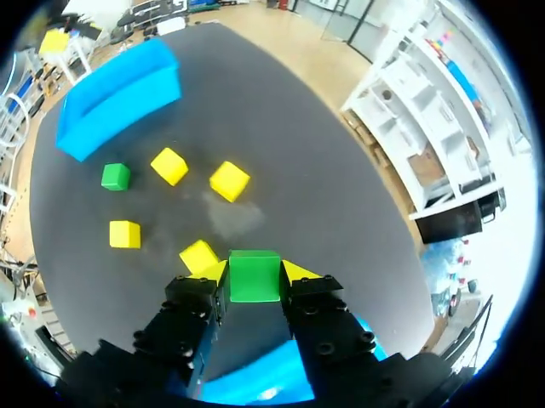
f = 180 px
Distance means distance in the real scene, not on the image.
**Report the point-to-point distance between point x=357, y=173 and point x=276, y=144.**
13.8 centimeters

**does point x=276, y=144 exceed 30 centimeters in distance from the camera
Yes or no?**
no

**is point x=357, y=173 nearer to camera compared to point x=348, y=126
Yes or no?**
yes

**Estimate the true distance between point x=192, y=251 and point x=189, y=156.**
12.7 centimeters

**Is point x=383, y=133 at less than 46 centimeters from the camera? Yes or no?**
no

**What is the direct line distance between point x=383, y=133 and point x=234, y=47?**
128.3 centimeters

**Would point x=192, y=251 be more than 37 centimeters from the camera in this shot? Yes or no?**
no

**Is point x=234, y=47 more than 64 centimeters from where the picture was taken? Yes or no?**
no

